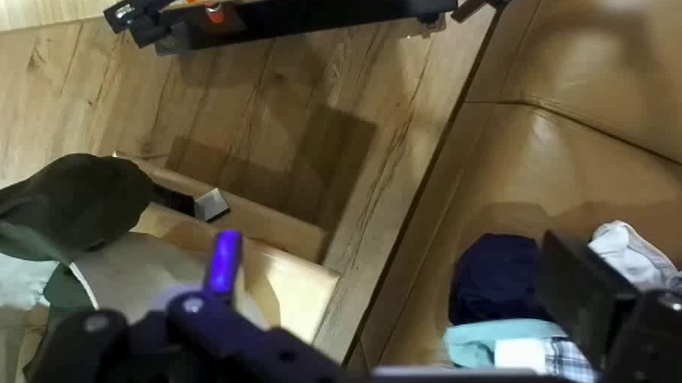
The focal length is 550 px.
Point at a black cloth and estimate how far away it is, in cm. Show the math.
Pixel: (492, 285)
Edges: (496, 235), (500, 319)
Apparent size = √((500 − 496)² + (319 − 235)²) = 84 px
Real size ≈ 12.9 cm
Distance = focal length × real size / apparent size = 550 × 12.9 / 84 = 84.5 cm
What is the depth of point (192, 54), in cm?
128.7
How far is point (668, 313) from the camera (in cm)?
11.3
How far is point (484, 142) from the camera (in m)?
0.960
